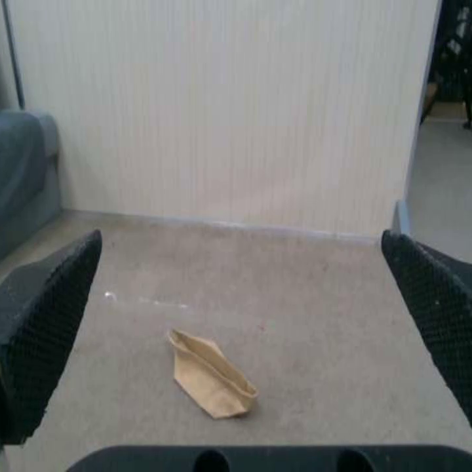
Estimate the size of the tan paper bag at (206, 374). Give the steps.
Real size ≈ 21.0 cm
Edge pixels: (169, 333), (241, 414)
Size in the image = sqrt((241 - 169)^2 + (414 - 333)^2) = 108 px
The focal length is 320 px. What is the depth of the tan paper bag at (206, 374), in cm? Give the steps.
Distance from the camera = focal length * real size / size in the image = 320 * 21.0 / 108 = 62.2 cm
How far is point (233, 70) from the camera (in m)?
0.98
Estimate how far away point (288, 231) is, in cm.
112.3
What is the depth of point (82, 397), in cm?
56.3
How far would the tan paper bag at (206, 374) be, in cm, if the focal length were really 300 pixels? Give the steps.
Distance from the camera = focal length * real size / size in the image = 300 * 21.0 / 108 = 58.3 cm
